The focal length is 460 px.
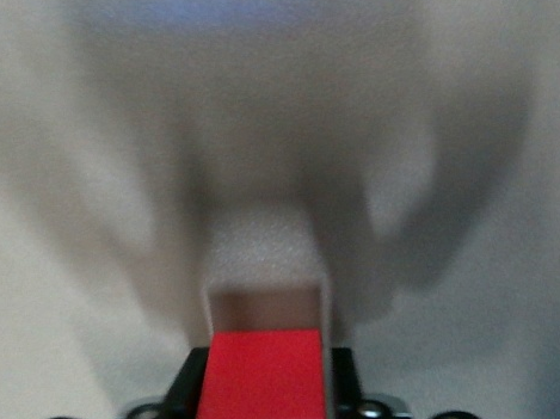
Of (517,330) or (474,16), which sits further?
(517,330)

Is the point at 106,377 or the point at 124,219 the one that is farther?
the point at 106,377

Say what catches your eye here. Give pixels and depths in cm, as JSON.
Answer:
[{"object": "red cube", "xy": [263, 399], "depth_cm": 13.0}]

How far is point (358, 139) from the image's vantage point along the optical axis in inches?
4.77

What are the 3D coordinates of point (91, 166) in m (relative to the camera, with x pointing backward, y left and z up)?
(-0.125, 0.050, 0.011)

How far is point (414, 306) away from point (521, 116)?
0.068 m

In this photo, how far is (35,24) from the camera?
10.7 cm

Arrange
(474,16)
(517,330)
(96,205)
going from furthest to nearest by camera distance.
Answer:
(517,330)
(96,205)
(474,16)

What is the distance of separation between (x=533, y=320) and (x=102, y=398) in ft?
0.509

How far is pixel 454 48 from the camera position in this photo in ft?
0.360

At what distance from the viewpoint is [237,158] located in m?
0.123

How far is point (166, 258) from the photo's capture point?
140mm

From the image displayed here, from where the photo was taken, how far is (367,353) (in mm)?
161

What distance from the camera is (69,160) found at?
124 millimetres

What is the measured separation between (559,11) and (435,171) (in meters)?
0.048

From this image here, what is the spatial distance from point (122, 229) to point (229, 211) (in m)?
0.032

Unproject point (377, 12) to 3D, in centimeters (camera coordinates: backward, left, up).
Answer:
(-10.6, -2.3, 4.6)

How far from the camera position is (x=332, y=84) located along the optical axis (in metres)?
0.114
